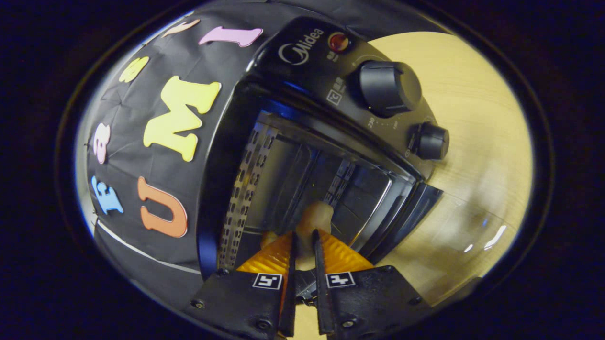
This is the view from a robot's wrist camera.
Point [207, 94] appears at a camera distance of 17 inches.
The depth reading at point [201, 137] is 19 inches.
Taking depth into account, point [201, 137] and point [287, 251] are 22 inches apart.
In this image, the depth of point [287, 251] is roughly 4 inches.
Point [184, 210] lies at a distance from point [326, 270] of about 26 inches.
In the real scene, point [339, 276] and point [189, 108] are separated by 27 inches, point to point.
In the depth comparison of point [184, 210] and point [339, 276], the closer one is point [339, 276].
